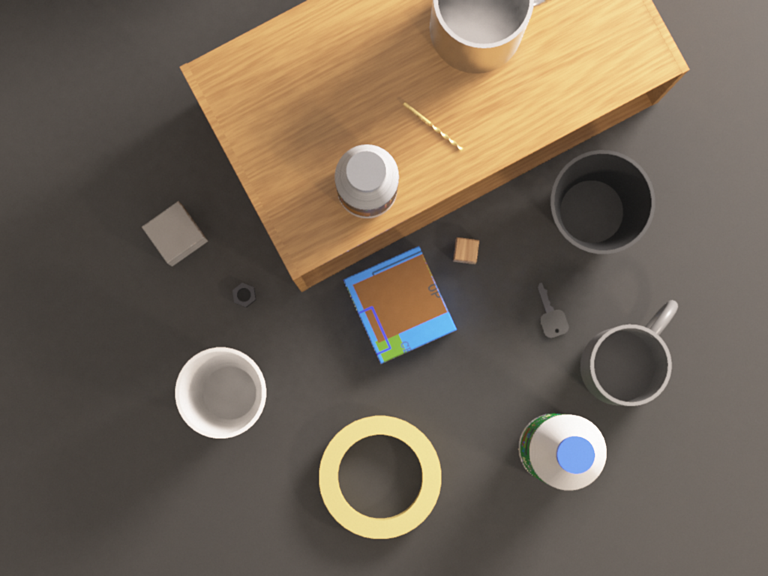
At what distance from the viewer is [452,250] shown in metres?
1.650

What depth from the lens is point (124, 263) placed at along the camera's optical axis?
164.9 centimetres

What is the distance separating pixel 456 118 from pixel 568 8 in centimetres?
12.9

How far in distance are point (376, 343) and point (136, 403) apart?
0.224 metres

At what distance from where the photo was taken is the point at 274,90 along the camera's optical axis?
1489mm

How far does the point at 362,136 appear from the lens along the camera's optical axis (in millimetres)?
1487

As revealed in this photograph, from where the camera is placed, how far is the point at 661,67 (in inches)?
58.69

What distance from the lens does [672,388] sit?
1.644 m

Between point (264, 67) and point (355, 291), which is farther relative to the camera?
point (355, 291)

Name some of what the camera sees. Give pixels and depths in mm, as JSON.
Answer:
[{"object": "bottle", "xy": [562, 451], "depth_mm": 1447}]

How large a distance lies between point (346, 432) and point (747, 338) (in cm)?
37.1

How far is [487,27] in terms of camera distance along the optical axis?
1488 millimetres

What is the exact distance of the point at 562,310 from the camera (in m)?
1.644

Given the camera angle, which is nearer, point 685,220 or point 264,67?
point 264,67

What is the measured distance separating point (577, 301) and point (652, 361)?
86 mm

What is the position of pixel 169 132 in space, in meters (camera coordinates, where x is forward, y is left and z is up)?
(1.656, 0.194, 0.141)

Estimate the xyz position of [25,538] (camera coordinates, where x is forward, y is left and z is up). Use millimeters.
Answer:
(1634, 321, -224)
